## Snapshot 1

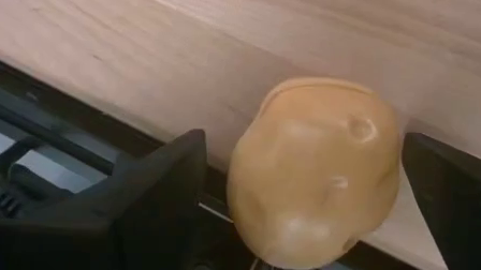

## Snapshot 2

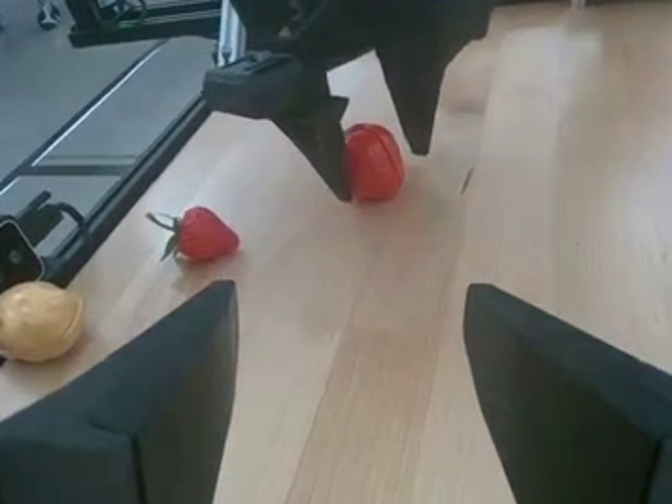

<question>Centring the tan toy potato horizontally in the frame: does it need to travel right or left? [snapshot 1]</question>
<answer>left</answer>
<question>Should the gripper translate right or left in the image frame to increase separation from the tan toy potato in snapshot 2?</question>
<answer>right</answer>
